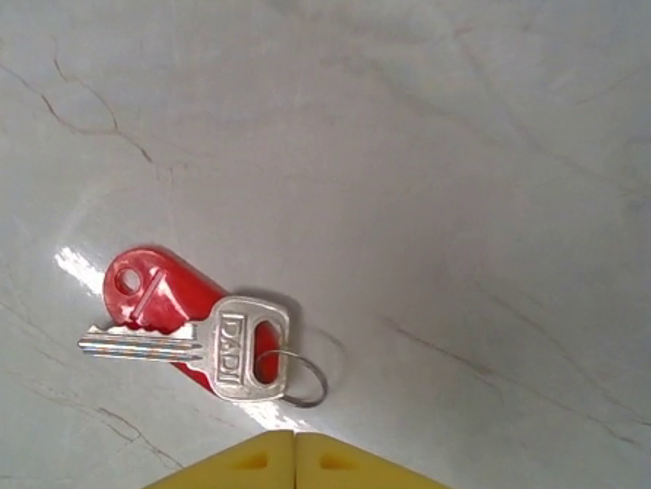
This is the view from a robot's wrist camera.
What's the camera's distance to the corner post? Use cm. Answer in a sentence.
No corner post in view, so I can't say.
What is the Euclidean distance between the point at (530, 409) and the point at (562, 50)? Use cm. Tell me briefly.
Roughly 7.8 cm.
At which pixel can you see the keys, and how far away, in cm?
(191, 329), 13.6 cm
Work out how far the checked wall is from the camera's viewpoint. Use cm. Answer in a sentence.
This image doesn't seem to have a checked wall in it.
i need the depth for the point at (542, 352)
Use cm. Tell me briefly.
12.9 cm.
